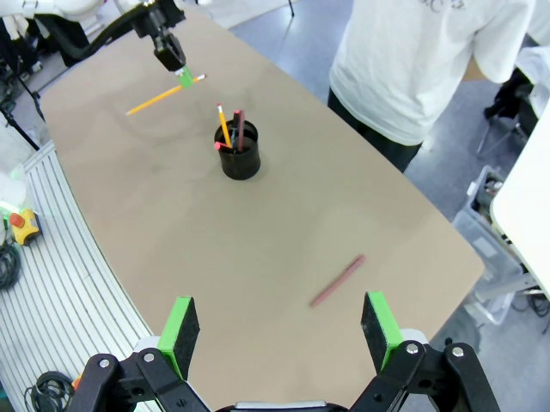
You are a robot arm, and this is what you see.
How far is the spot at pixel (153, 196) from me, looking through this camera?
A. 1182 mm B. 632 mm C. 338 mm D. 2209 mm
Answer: B. 632 mm
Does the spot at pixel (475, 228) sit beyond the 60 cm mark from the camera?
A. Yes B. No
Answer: A. Yes
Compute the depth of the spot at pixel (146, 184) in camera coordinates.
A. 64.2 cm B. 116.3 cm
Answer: A. 64.2 cm
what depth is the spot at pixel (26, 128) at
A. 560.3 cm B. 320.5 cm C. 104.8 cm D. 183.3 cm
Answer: D. 183.3 cm
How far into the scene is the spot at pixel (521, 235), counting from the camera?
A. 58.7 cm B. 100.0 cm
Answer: A. 58.7 cm
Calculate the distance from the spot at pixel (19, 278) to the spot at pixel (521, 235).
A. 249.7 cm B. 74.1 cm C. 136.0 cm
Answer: C. 136.0 cm
